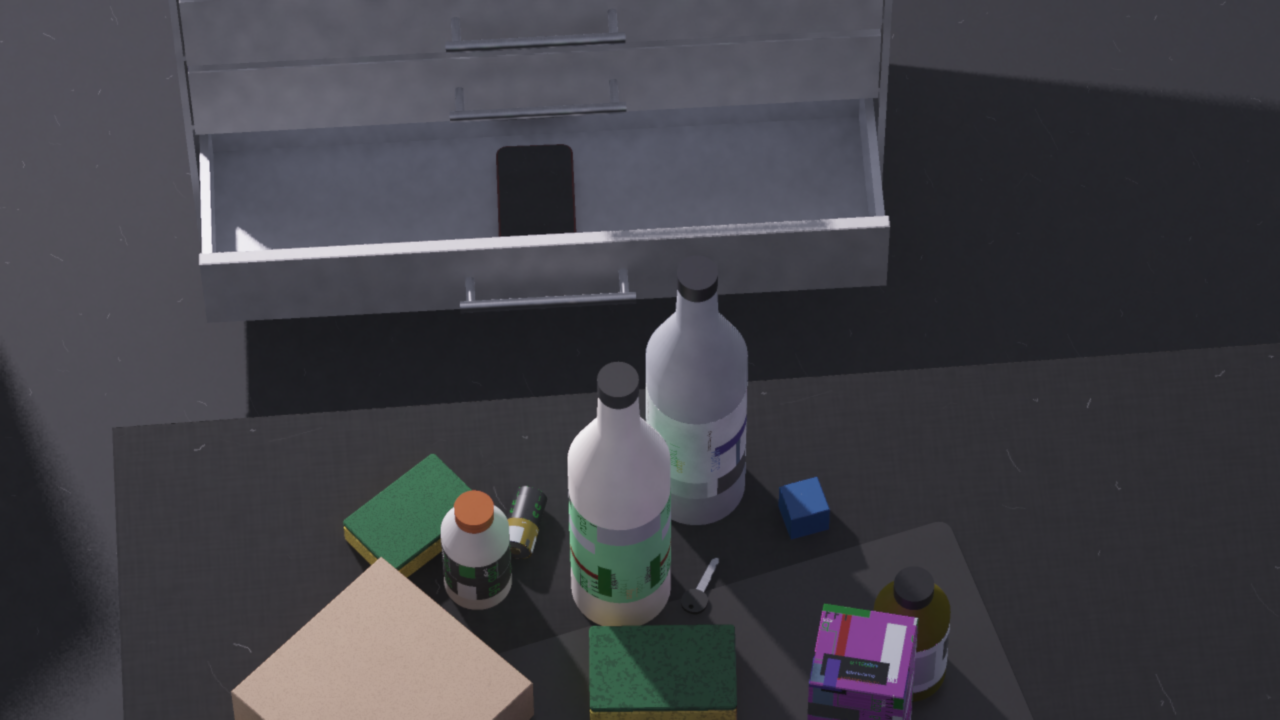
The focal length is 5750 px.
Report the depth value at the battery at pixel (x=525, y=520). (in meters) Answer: 4.41
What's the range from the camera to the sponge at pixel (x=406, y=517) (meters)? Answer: 4.41
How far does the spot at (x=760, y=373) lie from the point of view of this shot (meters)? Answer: 5.40
